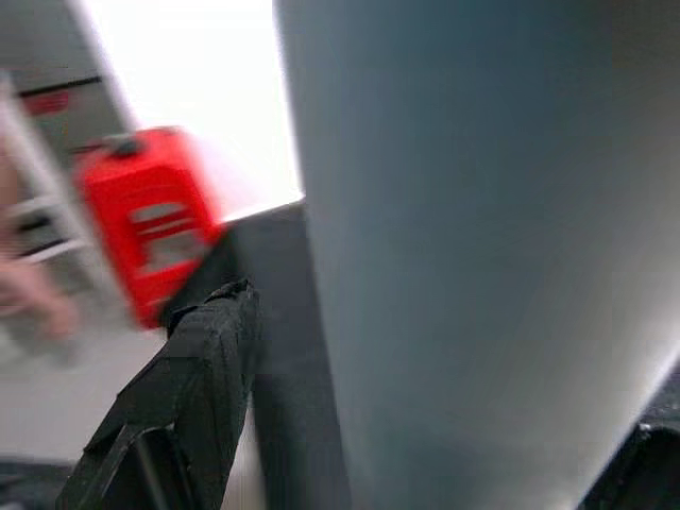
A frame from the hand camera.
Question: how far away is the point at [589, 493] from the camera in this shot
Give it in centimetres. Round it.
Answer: ~7 cm

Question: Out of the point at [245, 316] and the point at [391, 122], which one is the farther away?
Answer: the point at [245, 316]

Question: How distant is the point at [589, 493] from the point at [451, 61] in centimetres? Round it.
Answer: ~7 cm

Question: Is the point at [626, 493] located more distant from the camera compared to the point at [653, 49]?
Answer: yes

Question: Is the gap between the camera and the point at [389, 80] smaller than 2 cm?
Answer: no

